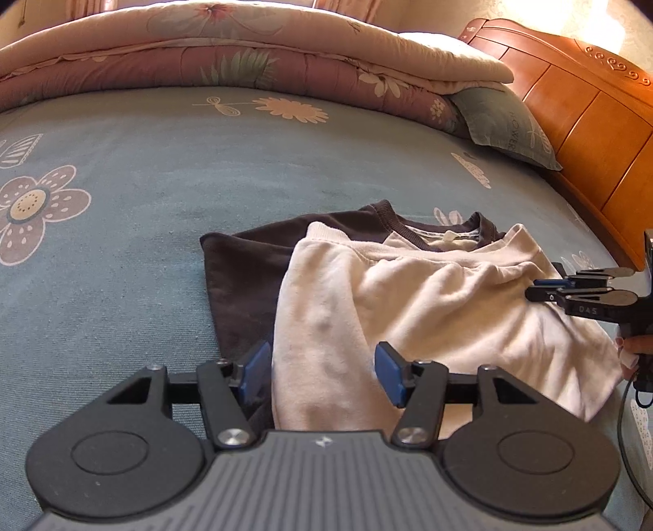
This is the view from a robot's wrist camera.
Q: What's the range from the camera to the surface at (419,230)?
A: 33.4 cm.
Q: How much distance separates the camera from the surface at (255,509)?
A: 3.9 cm.
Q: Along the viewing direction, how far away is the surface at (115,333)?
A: 16.1 cm.
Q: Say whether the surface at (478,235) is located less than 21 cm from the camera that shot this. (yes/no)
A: No.
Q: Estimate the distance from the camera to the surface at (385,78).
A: 65.6 cm.
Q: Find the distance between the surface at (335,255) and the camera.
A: 21.0 cm.
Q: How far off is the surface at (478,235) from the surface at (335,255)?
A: 24.7 cm.
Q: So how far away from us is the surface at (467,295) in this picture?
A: 22.3 cm.
